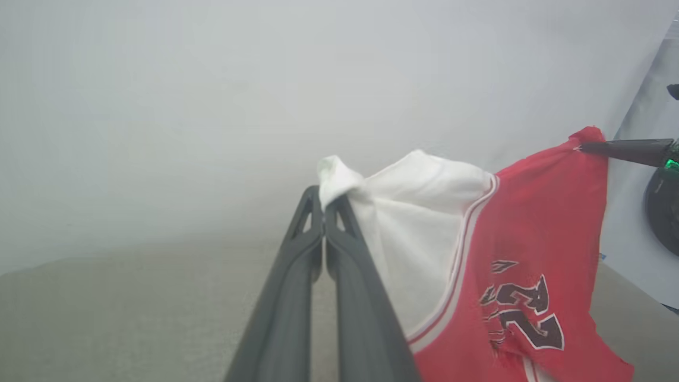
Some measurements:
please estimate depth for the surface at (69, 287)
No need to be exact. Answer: 40 centimetres.
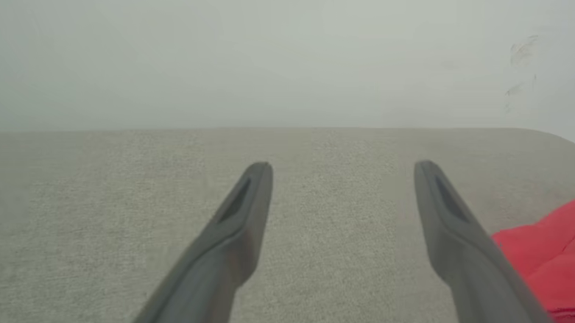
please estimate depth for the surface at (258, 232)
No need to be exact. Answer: 9 centimetres.
